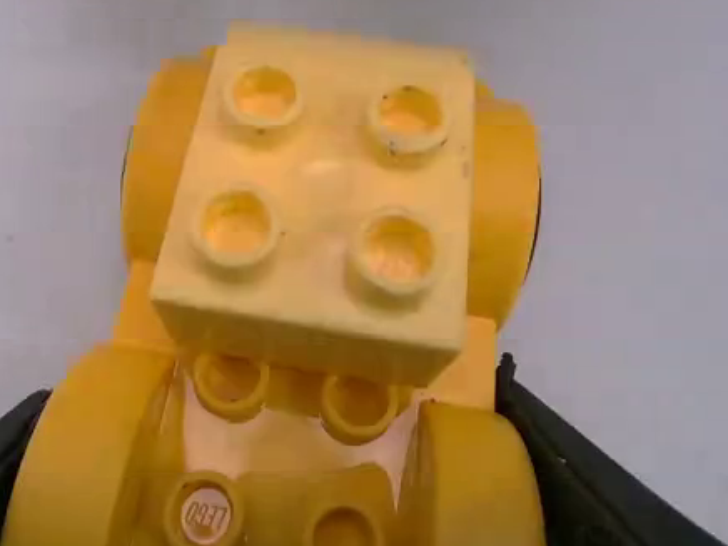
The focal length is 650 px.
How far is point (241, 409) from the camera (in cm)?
7.9
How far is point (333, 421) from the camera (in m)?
0.077
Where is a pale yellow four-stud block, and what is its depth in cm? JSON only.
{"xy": [326, 197], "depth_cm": 7.4}
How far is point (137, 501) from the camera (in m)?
0.074
